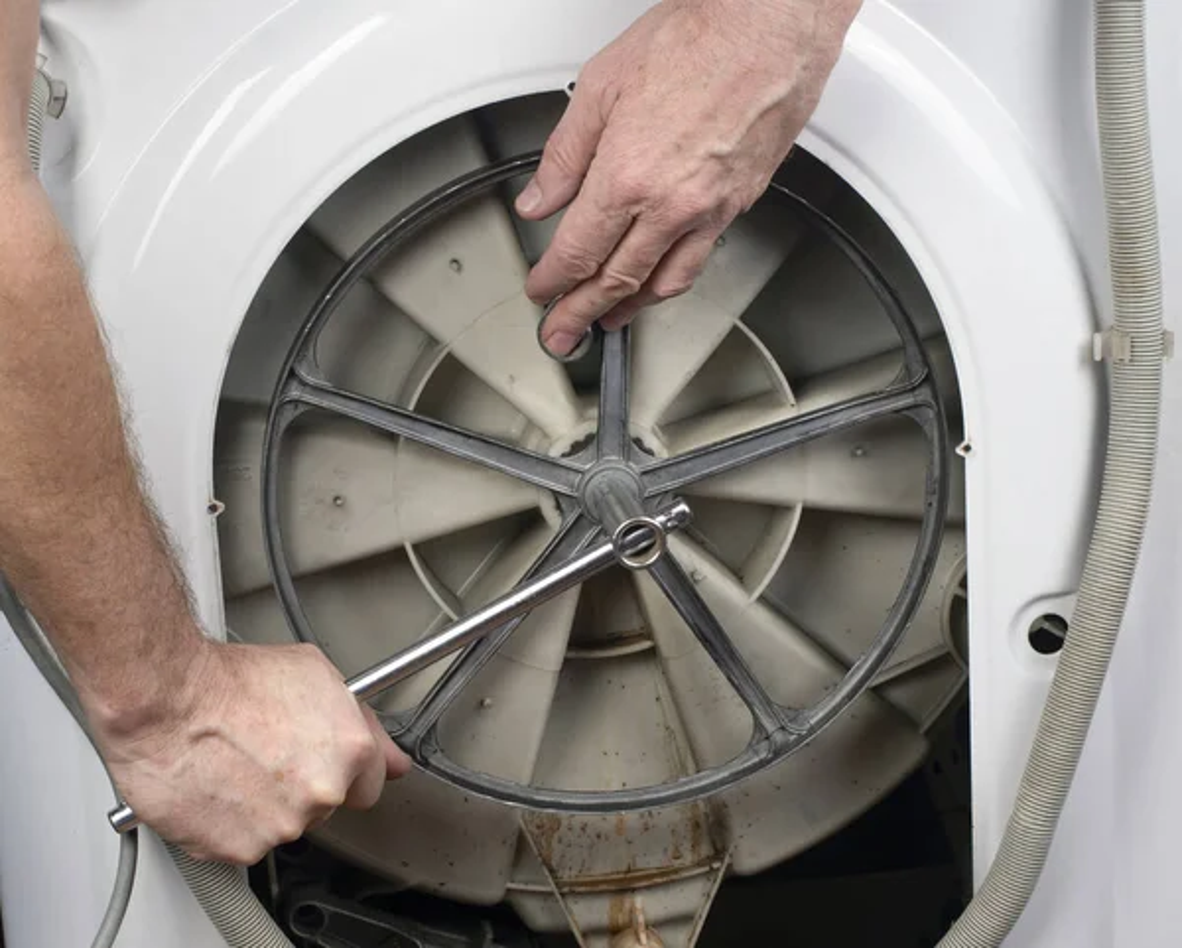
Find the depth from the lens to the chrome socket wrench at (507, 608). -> 84.9 cm
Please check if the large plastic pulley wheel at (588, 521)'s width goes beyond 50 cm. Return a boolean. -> false
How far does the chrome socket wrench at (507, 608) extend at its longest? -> 25.8 cm
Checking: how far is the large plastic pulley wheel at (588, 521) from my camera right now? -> 92.1 cm
